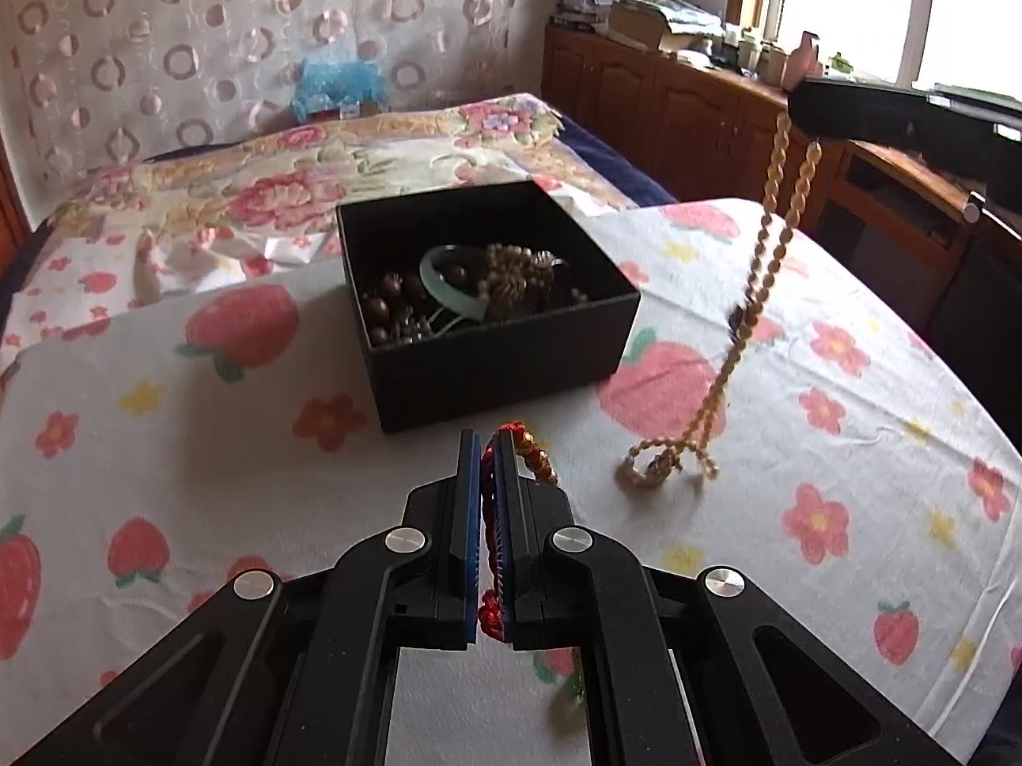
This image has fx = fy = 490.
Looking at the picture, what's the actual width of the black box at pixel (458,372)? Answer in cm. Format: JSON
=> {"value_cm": 13.7}
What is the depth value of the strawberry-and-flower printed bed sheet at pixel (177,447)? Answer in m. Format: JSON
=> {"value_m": 0.204}
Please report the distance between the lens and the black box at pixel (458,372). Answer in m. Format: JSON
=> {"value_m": 0.209}
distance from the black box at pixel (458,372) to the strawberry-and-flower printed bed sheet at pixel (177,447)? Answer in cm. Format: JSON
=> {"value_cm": 14.9}
